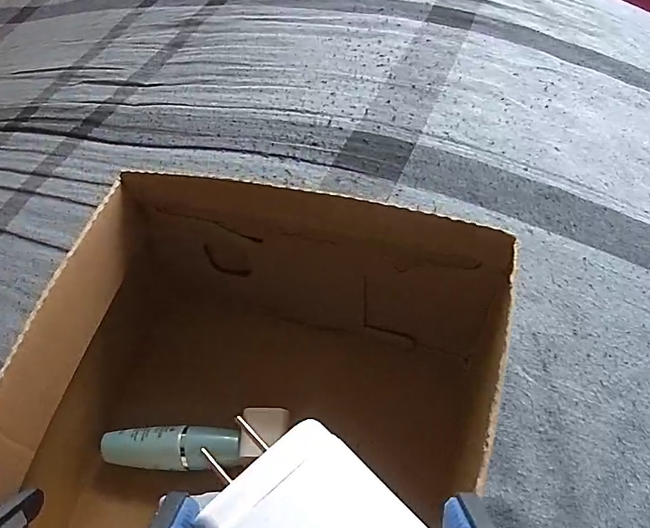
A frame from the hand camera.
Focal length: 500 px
Q1. i need the depth for the spot at x=207, y=517
Answer in mm. Digits only.
A1. 100

Q2. Which one is more distant from the lens: the spot at x=97, y=177 or the spot at x=233, y=358?
A2. spot at x=97, y=177

Q3. What's the 3D distance the spot at x=477, y=212 to the spot at x=233, y=358, in mm? Digits only.
A3. 217

Q4. Guess how far the spot at x=340, y=101 is from the lens. Answer in mm. Digits only.
A4. 472

Q5. How far from the camera would you say the spot at x=98, y=50 is, in mm? Digits only.
A5. 590

Q6. Find the distance between the spot at x=98, y=50 and the spot at x=97, y=177. Answer in mm. Digits only.
A6. 277

